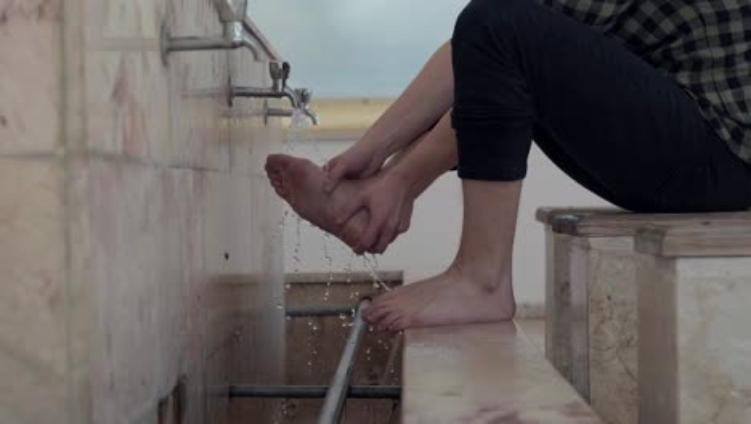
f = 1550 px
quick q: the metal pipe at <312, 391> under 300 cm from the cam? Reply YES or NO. YES
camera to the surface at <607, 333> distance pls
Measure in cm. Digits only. 129
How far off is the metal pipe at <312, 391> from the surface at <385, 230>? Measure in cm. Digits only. 19
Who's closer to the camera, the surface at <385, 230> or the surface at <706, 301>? surface at <706, 301>
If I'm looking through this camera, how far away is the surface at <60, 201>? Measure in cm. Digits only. 98
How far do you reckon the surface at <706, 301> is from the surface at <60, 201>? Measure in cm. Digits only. 42
